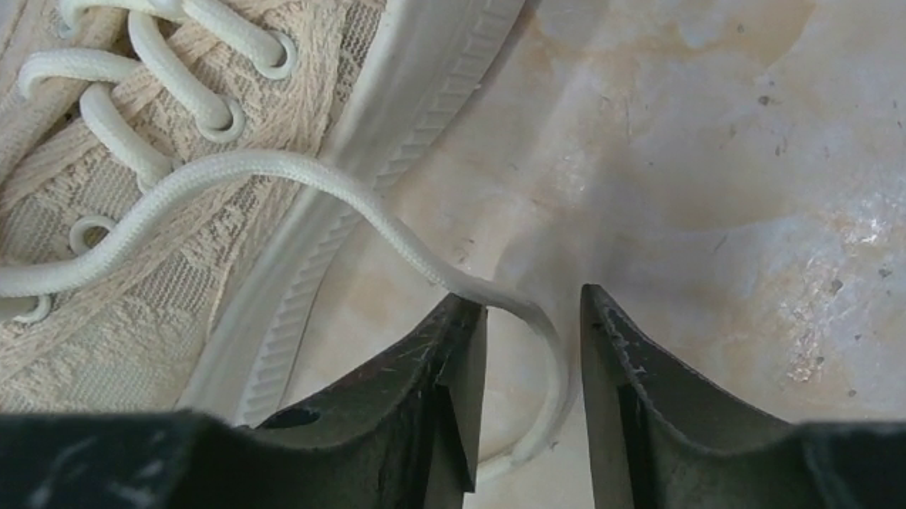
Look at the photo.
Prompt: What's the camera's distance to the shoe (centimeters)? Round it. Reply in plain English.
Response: About 11 centimetres.

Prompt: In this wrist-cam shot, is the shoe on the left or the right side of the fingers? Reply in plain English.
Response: Left, that's it.

